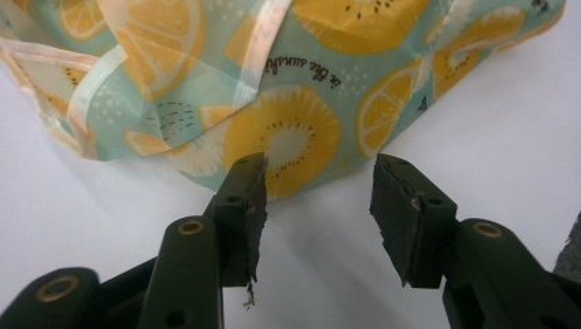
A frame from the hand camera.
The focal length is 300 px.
[INFO] additional distance the surface at (578, 233) beyond the cloth hem near (295, 147): 0.030 meters
[INFO] the surface at (335, 192) camera depth: 0.142 meters
[INFO] measured depth of the surface at (244, 41): 0.097 meters
[INFO] the surface at (80, 184) z distance from camera: 0.134 meters
[INFO] the surface at (54, 211) z distance from camera: 0.130 meters
[INFO] the surface at (66, 198) vs the surface at (156, 39) farther: the surface at (66, 198)
[INFO] estimated 3D distance, the cloth hem near (295, 147) to the surface at (244, 41): 0.042 meters
